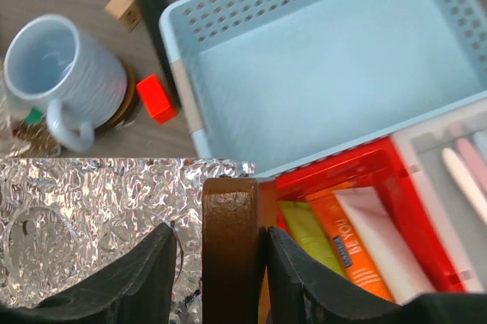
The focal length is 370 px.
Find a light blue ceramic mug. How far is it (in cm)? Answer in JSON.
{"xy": [50, 75], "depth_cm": 43.7}
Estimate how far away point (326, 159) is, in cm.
31.9
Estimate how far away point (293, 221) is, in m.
0.343
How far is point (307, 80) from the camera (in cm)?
41.5
